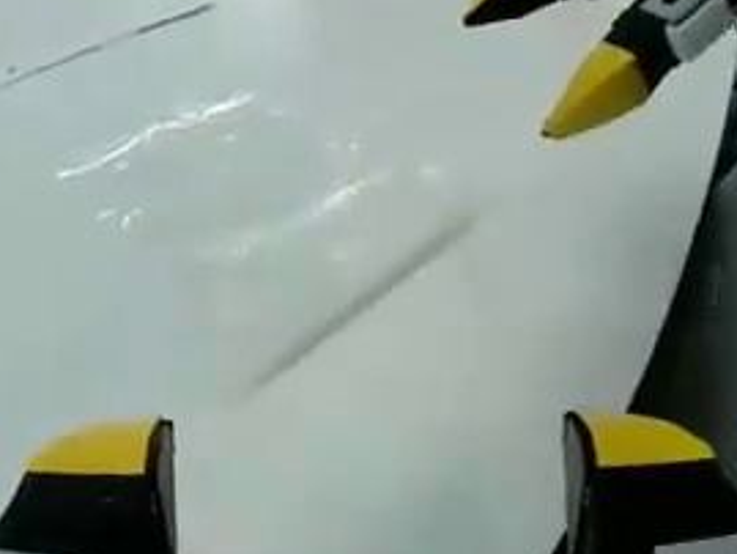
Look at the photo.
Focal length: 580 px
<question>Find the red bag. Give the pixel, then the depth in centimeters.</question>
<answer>No red bag in this image.</answer>
<question>How far off is the spot at (489, 283) from whoever took this picture?</question>
<answer>About 28.7 cm.</answer>
<question>Can the camera see the bag right now? True or false?</question>
<answer>True.</answer>
<question>Compared with the spot at (420, 289), is the spot at (154, 91) farther from the camera? True or false?</question>
<answer>True.</answer>
